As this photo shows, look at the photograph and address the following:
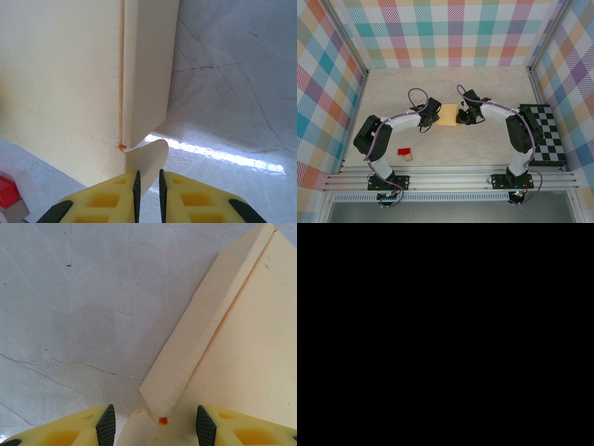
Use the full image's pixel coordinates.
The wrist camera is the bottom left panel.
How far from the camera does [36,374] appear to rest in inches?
4.34

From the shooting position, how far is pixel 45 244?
0.109m

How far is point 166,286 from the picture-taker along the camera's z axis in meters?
0.127

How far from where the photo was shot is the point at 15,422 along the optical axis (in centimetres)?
10.8

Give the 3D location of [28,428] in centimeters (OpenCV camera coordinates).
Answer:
(-6.1, 4.8, 11.0)

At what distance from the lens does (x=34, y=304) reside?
109mm

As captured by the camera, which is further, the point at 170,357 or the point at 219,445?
the point at 170,357

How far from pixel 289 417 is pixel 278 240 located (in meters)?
0.096

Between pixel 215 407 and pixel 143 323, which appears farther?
pixel 143 323

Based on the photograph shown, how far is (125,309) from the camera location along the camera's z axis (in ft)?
0.398

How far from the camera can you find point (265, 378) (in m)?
0.107

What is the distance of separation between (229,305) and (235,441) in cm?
6.2

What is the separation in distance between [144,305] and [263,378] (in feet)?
0.242

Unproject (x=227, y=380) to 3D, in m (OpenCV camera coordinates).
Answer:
(0.038, 0.022, 0.100)

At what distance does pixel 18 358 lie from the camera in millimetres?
108

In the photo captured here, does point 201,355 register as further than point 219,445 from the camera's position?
Yes

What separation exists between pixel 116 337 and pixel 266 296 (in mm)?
82
